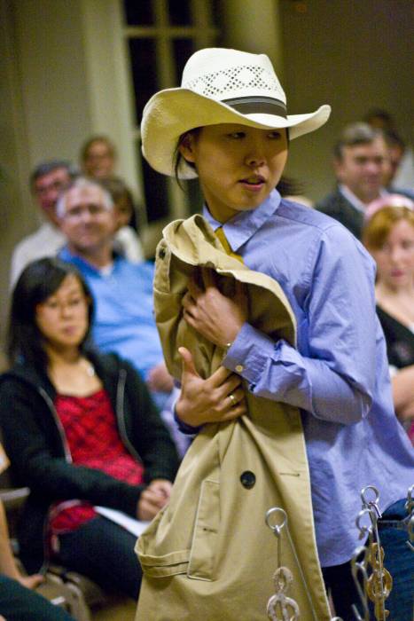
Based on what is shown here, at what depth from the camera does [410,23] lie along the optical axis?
9711 millimetres

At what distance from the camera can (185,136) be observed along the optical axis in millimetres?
2949

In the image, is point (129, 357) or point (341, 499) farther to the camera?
point (129, 357)

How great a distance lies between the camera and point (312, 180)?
9703mm

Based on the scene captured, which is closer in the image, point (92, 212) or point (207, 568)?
point (207, 568)

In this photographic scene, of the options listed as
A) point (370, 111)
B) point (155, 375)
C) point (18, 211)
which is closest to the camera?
point (155, 375)

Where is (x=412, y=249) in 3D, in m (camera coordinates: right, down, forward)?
(0.61, -0.18, 5.75)

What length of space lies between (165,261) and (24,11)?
646cm

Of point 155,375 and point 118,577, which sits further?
point 155,375

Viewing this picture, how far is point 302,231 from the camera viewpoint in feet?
9.04

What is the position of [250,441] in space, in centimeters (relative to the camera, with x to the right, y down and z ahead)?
(6, 19, 281)

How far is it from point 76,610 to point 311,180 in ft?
17.5

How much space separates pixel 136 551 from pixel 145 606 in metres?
0.09

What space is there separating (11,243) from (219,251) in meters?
6.58

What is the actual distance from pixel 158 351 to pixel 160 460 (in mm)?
1549

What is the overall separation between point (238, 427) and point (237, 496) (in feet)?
0.39

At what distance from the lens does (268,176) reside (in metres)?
2.77

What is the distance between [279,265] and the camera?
9.09ft

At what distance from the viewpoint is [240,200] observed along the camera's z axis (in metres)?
2.80

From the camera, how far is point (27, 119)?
928cm

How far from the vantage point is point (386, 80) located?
1116cm

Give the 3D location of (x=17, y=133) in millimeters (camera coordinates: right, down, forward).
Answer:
(-905, -844, 9250)

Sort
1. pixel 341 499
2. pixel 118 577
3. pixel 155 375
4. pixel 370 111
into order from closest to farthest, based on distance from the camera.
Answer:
pixel 341 499 → pixel 118 577 → pixel 155 375 → pixel 370 111
